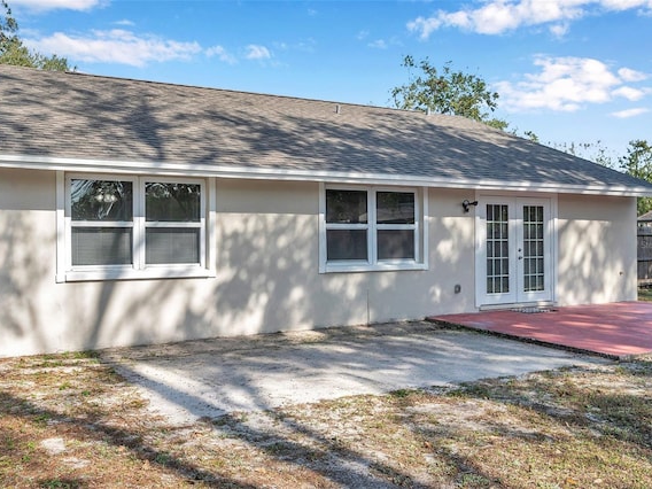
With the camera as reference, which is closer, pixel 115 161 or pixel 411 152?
pixel 115 161

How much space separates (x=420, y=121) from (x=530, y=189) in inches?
172

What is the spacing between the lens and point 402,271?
9.39m

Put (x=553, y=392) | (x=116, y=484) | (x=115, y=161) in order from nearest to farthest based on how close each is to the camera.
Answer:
1. (x=116, y=484)
2. (x=553, y=392)
3. (x=115, y=161)

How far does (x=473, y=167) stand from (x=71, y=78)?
25.8 feet

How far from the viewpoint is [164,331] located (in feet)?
24.8

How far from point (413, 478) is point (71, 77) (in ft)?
33.3

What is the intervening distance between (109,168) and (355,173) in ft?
11.7

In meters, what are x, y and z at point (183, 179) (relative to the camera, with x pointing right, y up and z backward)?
(-2.03, 0.92, -7.70)

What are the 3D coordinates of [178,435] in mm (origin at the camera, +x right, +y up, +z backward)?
(-1071, -1387, -3927)

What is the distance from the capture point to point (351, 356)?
677cm

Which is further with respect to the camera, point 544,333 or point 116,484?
point 544,333

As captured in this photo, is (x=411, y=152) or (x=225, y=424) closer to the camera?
(x=225, y=424)

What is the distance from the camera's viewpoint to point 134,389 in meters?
5.20

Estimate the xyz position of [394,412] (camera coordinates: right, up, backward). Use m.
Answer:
(0.56, -1.39, -4.50)

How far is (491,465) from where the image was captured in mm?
3396

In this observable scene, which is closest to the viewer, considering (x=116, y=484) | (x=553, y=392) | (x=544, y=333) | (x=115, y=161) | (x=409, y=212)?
(x=116, y=484)

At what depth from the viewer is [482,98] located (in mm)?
32864

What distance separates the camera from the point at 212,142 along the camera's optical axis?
832 centimetres

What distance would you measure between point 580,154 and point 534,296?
35.8 metres

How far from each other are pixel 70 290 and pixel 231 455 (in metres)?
4.41

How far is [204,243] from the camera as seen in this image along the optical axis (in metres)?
7.85

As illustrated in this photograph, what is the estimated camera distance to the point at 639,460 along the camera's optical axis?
352cm
